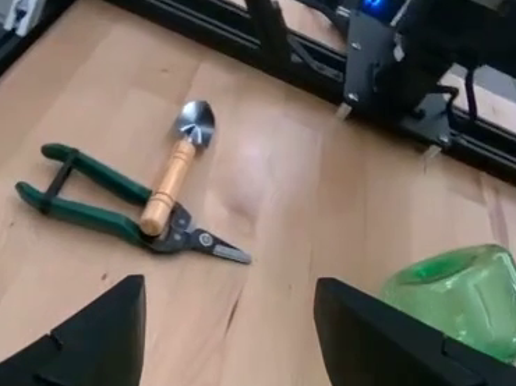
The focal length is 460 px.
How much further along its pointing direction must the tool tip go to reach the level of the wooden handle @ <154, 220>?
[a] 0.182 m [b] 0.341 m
[a] 0.182 m
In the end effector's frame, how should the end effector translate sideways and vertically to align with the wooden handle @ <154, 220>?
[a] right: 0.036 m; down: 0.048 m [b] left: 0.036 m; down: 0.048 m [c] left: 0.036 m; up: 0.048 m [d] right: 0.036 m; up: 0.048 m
[b] left: 0.036 m; down: 0.048 m
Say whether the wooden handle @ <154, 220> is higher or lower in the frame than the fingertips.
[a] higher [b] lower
[a] higher
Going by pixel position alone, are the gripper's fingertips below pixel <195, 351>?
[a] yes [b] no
[b] no
